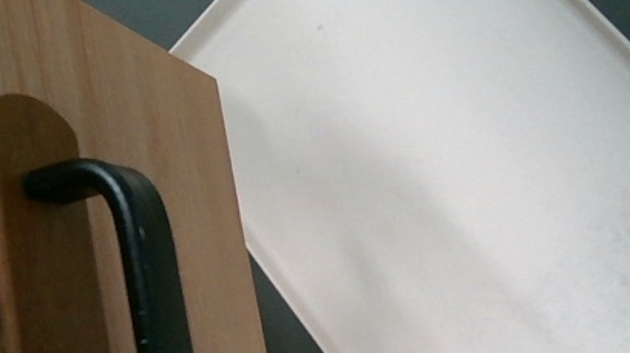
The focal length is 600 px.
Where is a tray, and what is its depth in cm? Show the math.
Location: (501, 222)
Edges: (279, 287), (619, 33)
Size in pixels = sqrt((619 - 279)^2 + (287 - 33)^2) = 424 px
Actual size ≈ 27.1 cm
Depth = focal length * actual size / size in pixels = 600 * 27.1 / 424 = 38.3 cm
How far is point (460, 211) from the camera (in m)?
0.381
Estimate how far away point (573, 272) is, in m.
0.360
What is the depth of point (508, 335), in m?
0.371
